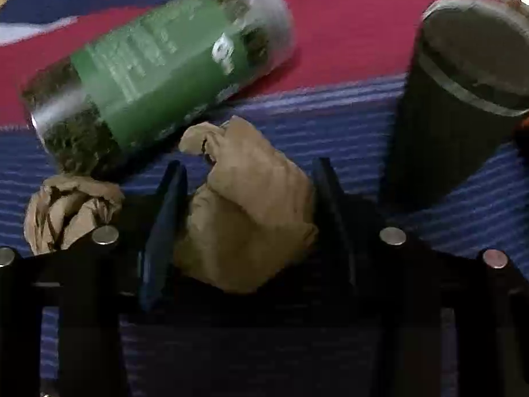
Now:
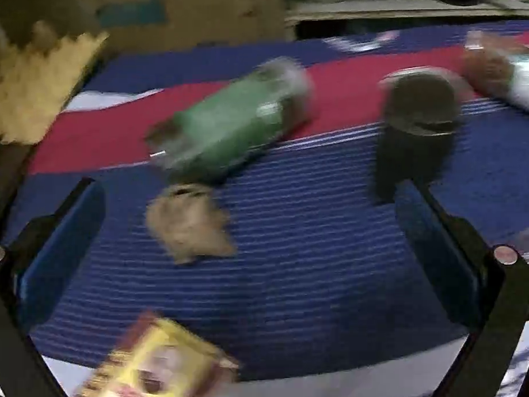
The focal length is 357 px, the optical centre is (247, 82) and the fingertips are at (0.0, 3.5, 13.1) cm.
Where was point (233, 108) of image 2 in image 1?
[169, 43]
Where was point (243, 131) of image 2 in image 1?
[182, 81]
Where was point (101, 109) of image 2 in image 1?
[3, 46]
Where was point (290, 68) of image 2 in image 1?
out of view
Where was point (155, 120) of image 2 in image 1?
[47, 63]
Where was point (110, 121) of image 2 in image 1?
[12, 62]
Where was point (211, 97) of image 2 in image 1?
[134, 24]
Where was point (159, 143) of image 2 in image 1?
[42, 103]
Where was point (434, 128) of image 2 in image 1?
[511, 102]
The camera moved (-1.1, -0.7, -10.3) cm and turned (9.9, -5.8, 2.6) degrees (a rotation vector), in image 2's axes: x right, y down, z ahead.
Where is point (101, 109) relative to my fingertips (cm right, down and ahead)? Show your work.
Match in image 1: (3, 46)
Lens distortion: too large to triangulate
Depth ~ 34.3 cm
Right of the camera ~ -15.0 cm
Down from the camera ~ 2.8 cm
From the fingertips = (right, down, depth) - fingertips = (-15.0, 2.8, 34.3) - (0.0, 3.5, 13.1) = (-15.0, -0.7, 21.2) cm
Between the fingers? no
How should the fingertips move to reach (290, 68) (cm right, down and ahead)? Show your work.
Match in image 1: out of view, so can't triangulate
Depth ~ 28.4 cm
Right of the camera = (x - centre x) * depth / focal length = (290 - 247) * 28.4 / 357 = 3.4 cm
Down from the camera = (y - centre y) * depth / focal length = (68 - 82) * 28.4 / 357 = -1.1 cm
From the fingertips = (right, down, depth) - fingertips = (3.4, -1.1, 28.4) - (0.0, 3.5, 13.1) = (3.4, -4.6, 15.3) cm
Between the fingers? no
